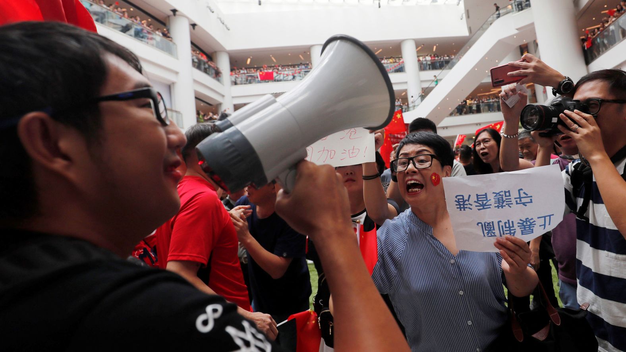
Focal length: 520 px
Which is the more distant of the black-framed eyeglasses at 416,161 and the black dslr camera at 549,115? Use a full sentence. Of the black-framed eyeglasses at 416,161 and the black dslr camera at 549,115, the camera is farther from the black-framed eyeglasses.
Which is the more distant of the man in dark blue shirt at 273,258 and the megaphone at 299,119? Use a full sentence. Of the man in dark blue shirt at 273,258 and the megaphone at 299,119, the camera is farther from the man in dark blue shirt.
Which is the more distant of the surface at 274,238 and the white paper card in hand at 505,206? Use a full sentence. Of the surface at 274,238 and the white paper card in hand at 505,206, the camera is farther from the surface at 274,238.
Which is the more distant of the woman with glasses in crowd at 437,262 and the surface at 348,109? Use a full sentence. Of the woman with glasses in crowd at 437,262 and the surface at 348,109, the camera is farther from the woman with glasses in crowd at 437,262.
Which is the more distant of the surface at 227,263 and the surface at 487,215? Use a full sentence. Of the surface at 227,263 and the surface at 487,215, the camera is farther from the surface at 227,263.
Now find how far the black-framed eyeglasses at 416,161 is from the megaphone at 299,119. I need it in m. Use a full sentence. The megaphone at 299,119 and the black-framed eyeglasses at 416,161 sit about 0.87 metres from each other.
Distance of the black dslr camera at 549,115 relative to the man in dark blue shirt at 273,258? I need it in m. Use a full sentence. distance from the man in dark blue shirt at 273,258 to the black dslr camera at 549,115 is roughly 0.94 metres
